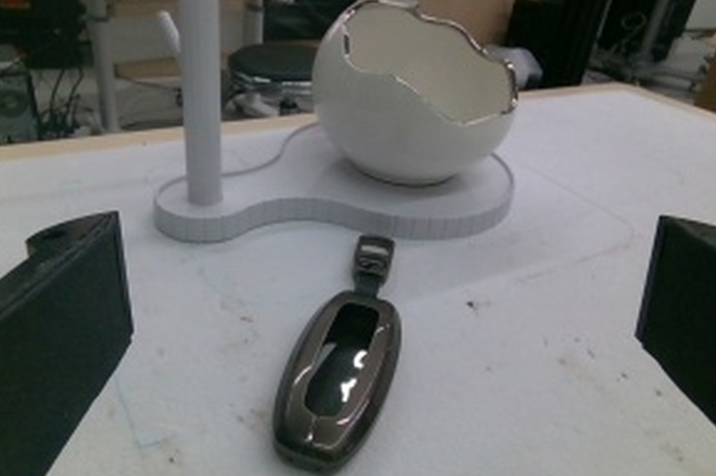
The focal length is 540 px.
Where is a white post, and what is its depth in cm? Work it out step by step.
Pixel: (196, 58)
Opposite edges: (178, 58), (218, 57)
Size in pixels = √((218 - 178)² + (58 - 57)²) = 40 px
Real size ≈ 2.0 cm
Distance = focal length × real size / size in pixels = 540 × 2.0 / 40 = 27.0 cm
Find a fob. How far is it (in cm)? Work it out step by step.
Pixel: (338, 378)
Opposite edges: (301, 335), (393, 374)
Size in pixels = √((393 - 301)² + (374 - 335)²) = 100 px
Real size ≈ 4.0 cm
Distance = focal length × real size / size in pixels = 540 × 4.0 / 100 = 21.6 cm
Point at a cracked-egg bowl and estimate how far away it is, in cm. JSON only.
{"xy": [417, 105], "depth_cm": 30.1}
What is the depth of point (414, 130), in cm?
30.8
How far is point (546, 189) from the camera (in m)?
0.410
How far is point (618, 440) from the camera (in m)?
0.206
